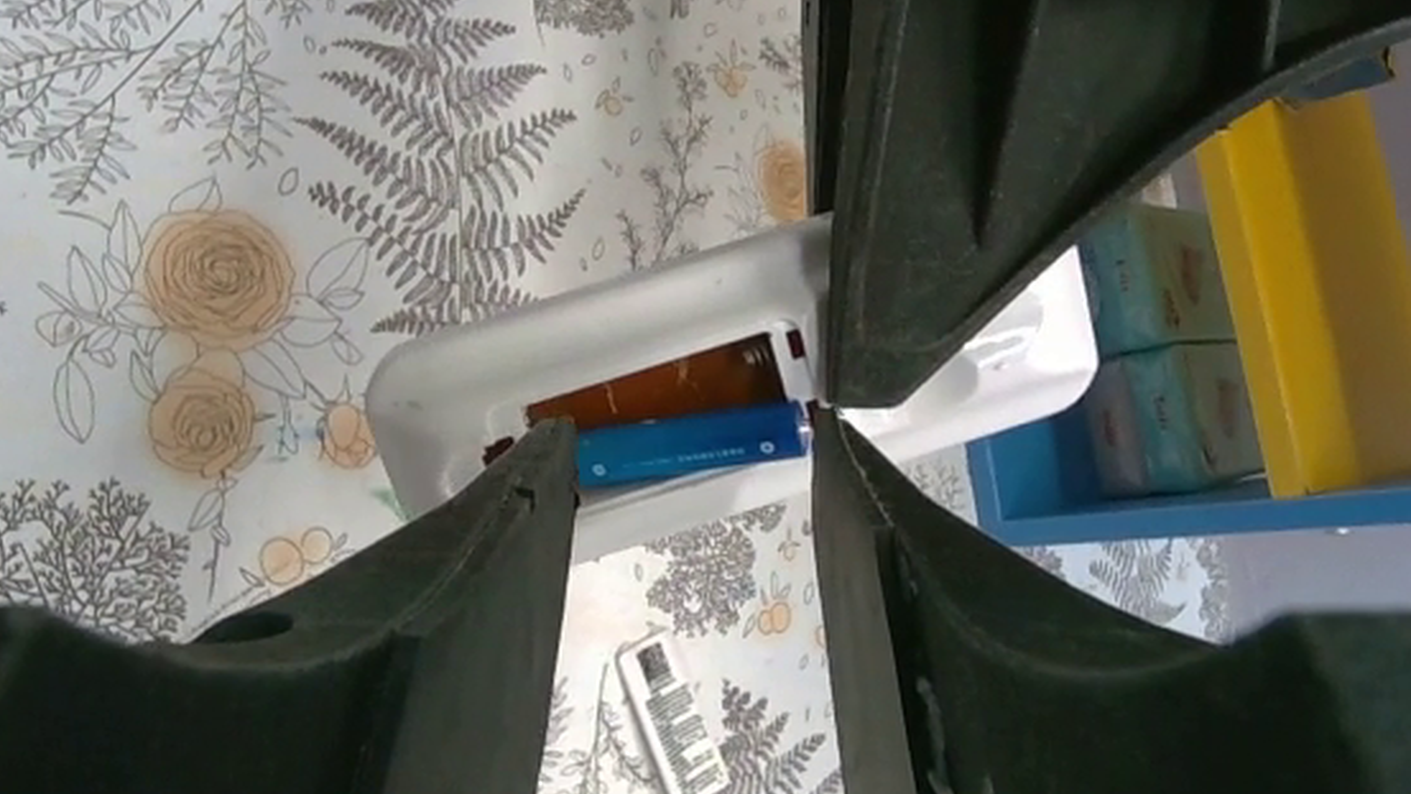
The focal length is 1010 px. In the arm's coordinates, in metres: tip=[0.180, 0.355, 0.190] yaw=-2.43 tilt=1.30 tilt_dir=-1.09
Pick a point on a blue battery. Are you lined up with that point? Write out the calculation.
Blue battery: at (771, 430)
Where the gripper would land if lowered straight down: (304, 544)
Gap right in the picture ≈ 0.024 m
Gap up in the picture ≈ 0.007 m
Picture right, in the arm's axes = (cos(yaw), sin(yaw)) = (cos(-2.43), sin(-2.43)) = (-0.757, -0.653)
Picture up, in the arm's axes = (-sin(yaw), cos(yaw)) = (0.653, -0.757)
Move = gap right × picture right + gap up × picture up = 0.024 × (-0.757, -0.653) + 0.007 × (0.653, -0.757) = (-0.014, -0.021) m
Goal = tip + move = (0.180, 0.355) + (-0.014, -0.021) = (0.166, 0.334) m
Distance to move = √((-0.014)² + (-0.021)²) = 0.025 m
Lined up (within 0.02 m)? 0.025 ≥ 0.02, so no
